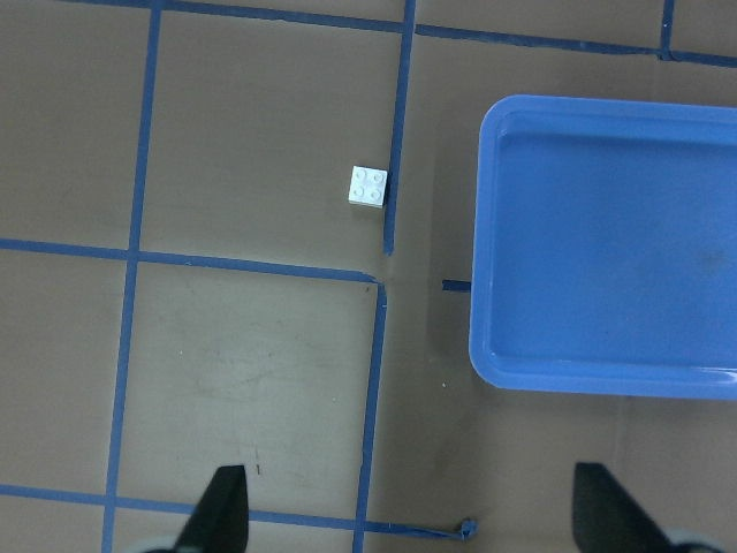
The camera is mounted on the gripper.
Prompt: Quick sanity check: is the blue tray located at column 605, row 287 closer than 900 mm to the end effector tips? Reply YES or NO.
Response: YES

